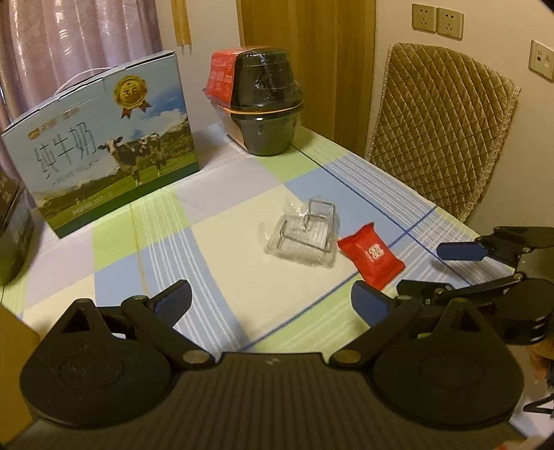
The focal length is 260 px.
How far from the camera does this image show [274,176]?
1.272 feet

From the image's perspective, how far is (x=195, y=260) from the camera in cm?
28.0

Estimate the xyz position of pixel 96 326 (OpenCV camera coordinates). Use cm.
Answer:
(-5.8, 3.5, 6.5)

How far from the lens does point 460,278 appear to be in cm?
23.1

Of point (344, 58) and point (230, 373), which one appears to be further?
point (344, 58)

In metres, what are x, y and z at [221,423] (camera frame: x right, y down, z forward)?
(-0.010, 0.040, 0.039)

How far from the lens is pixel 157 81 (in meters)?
0.285

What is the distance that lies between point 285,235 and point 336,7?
2.187 feet

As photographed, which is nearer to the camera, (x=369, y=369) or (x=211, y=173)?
(x=369, y=369)

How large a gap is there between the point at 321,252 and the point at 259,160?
215 mm

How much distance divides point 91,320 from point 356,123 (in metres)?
0.933

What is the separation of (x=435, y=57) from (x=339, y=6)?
303 millimetres

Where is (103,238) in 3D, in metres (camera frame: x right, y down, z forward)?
(-0.239, 0.027, 0.311)

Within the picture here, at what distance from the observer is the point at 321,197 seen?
1.127 ft

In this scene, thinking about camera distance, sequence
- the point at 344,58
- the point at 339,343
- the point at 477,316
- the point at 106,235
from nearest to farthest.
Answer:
the point at 477,316, the point at 339,343, the point at 106,235, the point at 344,58

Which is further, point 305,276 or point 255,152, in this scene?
point 255,152

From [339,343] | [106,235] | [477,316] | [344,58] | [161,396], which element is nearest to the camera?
[161,396]

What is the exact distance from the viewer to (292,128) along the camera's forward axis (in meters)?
0.407

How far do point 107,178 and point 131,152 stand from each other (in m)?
0.055

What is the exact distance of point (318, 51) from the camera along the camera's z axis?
58.5cm

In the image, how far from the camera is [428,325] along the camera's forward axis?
0.254 feet

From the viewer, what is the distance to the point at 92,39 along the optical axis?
0.718 metres

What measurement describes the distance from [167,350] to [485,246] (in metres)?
0.244
